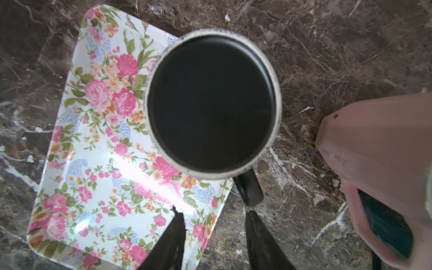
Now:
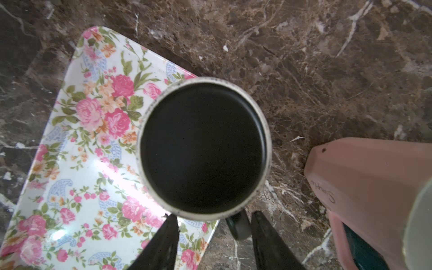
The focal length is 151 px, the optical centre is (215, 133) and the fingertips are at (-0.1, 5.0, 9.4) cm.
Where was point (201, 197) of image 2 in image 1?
[209, 157]
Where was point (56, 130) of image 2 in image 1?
[68, 112]
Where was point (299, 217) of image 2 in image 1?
[311, 191]
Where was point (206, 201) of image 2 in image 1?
[214, 160]
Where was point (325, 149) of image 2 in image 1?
[337, 115]
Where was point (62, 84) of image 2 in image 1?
[70, 67]
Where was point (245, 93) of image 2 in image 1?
[251, 44]
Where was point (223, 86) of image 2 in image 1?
[228, 38]
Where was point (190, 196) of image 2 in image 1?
[198, 156]
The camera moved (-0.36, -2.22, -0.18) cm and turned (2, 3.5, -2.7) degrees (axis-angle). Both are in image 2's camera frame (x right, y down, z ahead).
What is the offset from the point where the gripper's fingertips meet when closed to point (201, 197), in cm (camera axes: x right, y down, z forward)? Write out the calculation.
In image 1: (209, 157)
Lens distortion: small
Corrected for the turn = (209, 157) rotated by (-2, -3.5, 2.7) degrees = (198, 162)
Parallax in y = 162 - 197 = -35 px
Pixels from centre = 162 - 133 = 29 px
Depth = (focal length * move down - pixels from centre * move ahead) / parallax = (151 * (-2.22) - 29 * (-0.18)) / (-35) = (-335.22 - (-5.22)) / (-35) = -330 / (-35) = 9.4 cm
Right of the camera ~ -0.9 cm
Down from the camera ~ 3.8 cm
From the fingertips = (right, down, depth) - fingertips = (-0.9, 3.8, 9.4) - (-0.1, 5.0, 9.4) = (-0.8, -1.2, 0.0) cm
Would the fingertips close on that exact spot? maybe
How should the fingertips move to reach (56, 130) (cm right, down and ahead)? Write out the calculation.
In image 1: (68, 112)
Lens distortion: small
Corrected for the turn = (68, 112) rotated by (-2, -3.5, 2.7) degrees = (51, 109)
Parallax in y = 109 - 130 = -21 px
Pixels from centre = 109 - 133 = -24 px
Depth = (focal length * move down - pixels from centre * move ahead) / parallax = (151 * (-2.22) - (-24) * (-0.18)) / (-21) = (-335.22 - 4.32) / (-21) = -339.54 / (-21) = 16.2 cm
Right of the camera = (x - centre x) * depth / focal length = (56 - 215) * 16.2 / 151 = -17.1 cm
Down from the camera = (y - centre y) * depth / focal length = (130 - 133) * 16.2 / 151 = -0.3 cm
From the fingertips = (right, down, depth) - fingertips = (-17.1, -0.3, 16.2) - (-0.1, 5.0, 9.4) = (-17.0, -5.3, 6.8) cm
Would the fingertips close on that exact spot? no
